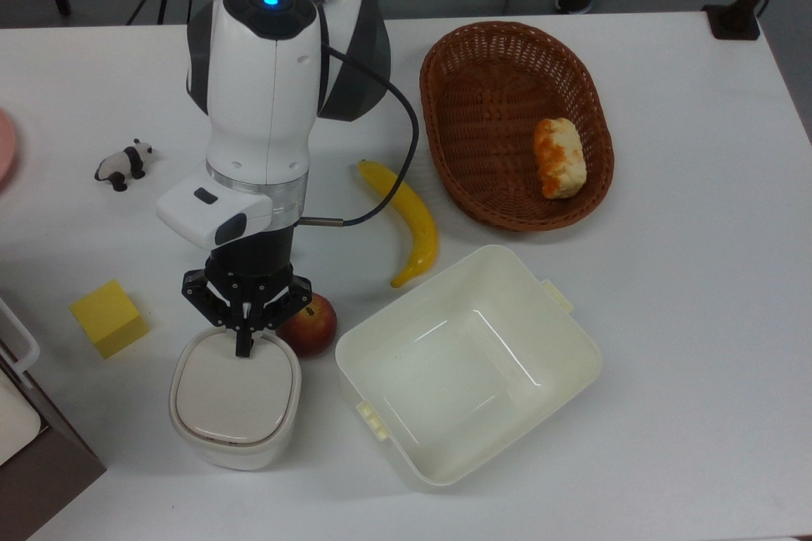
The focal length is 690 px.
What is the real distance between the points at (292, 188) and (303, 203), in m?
0.033
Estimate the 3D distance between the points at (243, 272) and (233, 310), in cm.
6.7
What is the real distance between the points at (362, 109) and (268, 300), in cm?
20.1
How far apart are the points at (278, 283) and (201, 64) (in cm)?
21.1
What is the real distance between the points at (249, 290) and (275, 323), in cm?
4.9
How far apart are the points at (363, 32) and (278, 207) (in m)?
0.169
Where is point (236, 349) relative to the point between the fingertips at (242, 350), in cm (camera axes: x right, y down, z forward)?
-0.5, -0.2, -1.0
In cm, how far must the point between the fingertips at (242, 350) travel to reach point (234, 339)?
2.5
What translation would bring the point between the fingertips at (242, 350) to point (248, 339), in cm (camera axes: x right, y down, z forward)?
0.8, -1.4, -2.5
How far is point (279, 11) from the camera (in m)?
0.493
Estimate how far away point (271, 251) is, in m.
0.606
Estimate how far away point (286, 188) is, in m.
0.561
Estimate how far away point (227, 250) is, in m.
0.605
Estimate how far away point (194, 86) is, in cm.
57.3
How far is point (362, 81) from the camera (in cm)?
59.9
